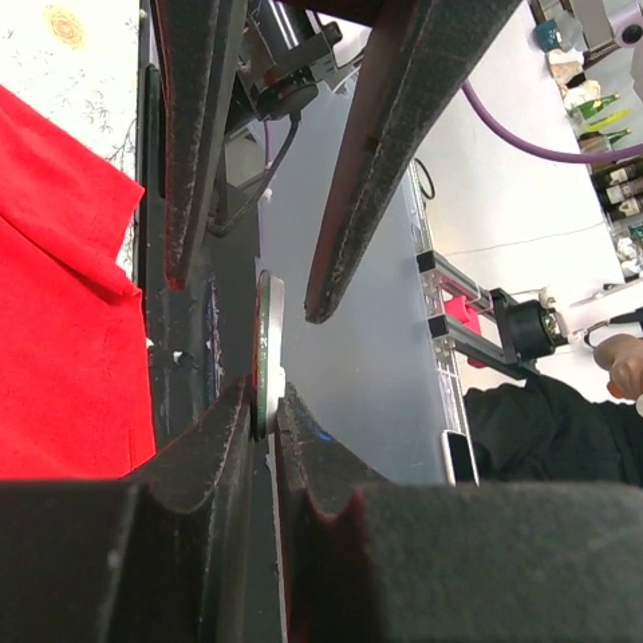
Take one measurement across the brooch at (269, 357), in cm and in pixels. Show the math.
True size ≈ 4.0 cm
Opposite edges: (269, 272), (269, 433)
Size in pixels = 433 - 272 = 161 px
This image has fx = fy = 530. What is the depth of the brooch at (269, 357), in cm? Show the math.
Distance from the camera = focal length * true size / size in pixels = 530 * 4.0 / 161 = 13.2 cm
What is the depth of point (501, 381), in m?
1.044
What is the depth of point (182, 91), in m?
0.091
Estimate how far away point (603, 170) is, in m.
2.056
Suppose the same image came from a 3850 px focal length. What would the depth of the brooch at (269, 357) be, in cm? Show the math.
Distance from the camera = focal length * true size / size in pixels = 3850 * 4.0 / 161 = 95.7 cm
